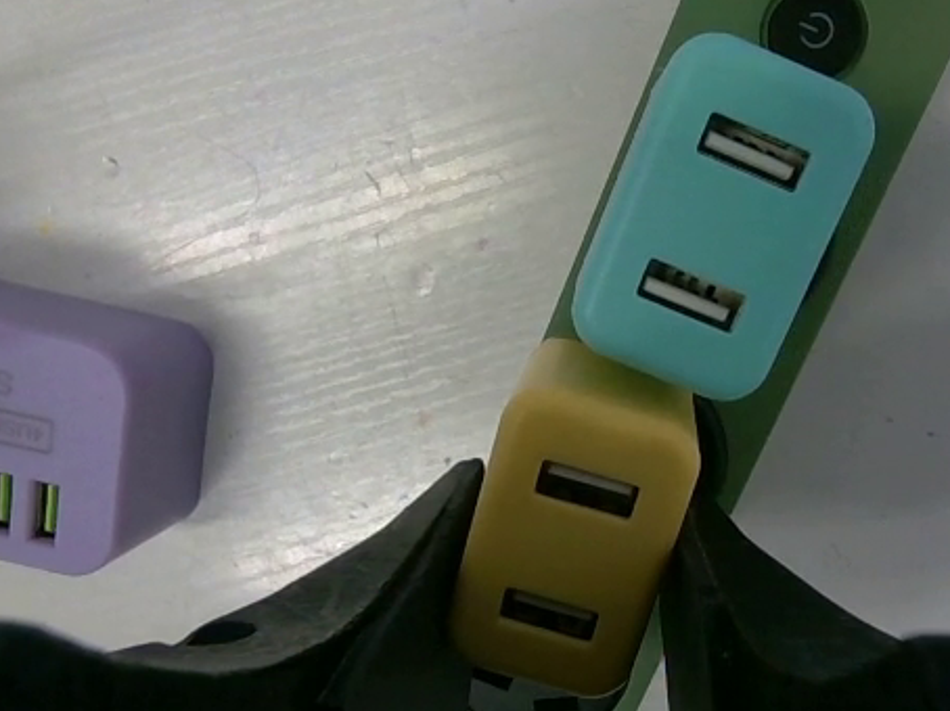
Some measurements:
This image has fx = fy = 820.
I need the width of the teal USB adapter located at column 739, row 174. Measure in millimetres. Digits only.
Answer:
27
What is the real-world size of the teal USB adapter located at column 739, row 174 at its longest? Measure in millimetres. Digits only.
Answer:
42
camera to the purple power strip located at column 61, row 408 distance pls
Measure in millimetres. Digits only.
Answer:
143
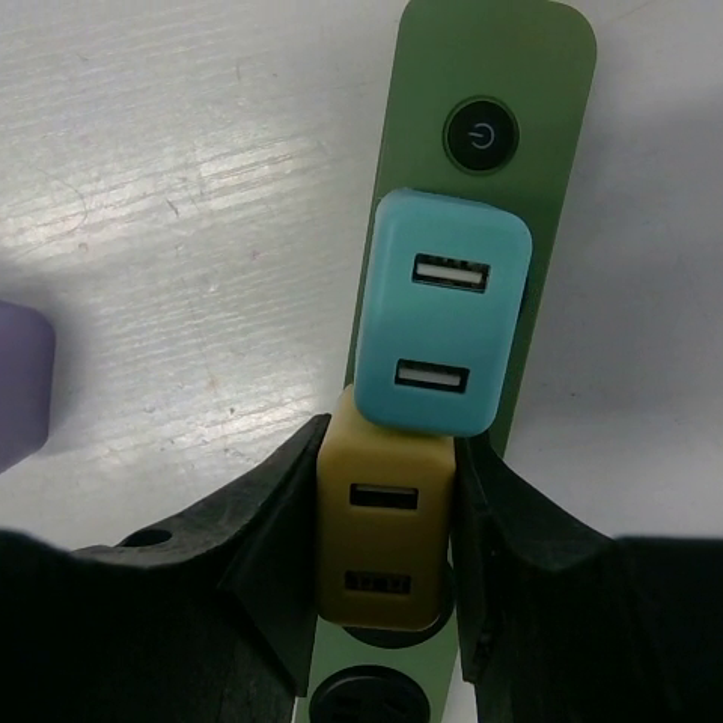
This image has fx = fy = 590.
I need the width of the blue charger located at column 451, row 256. Measure in millimetres. Digits only.
Answer:
27
What is the real-world size of the blue charger located at column 451, row 256 at its longest? Measure in millimetres. Digits only.
Answer:
41
camera to the blue charger located at column 451, row 256 distance pls
Measure in millimetres. Digits only.
Answer:
98
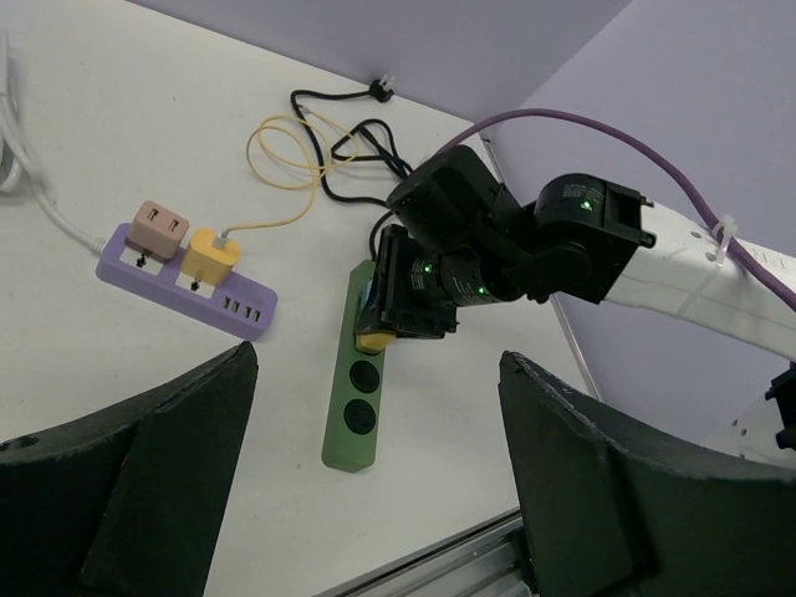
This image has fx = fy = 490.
I need the width of the yellow plug located at column 212, row 258. Measure in millimetres. Digits only.
Answer:
41
camera to the green power strip located at column 352, row 422 distance pls
Measure in millimetres. Digits only.
Answer:
486
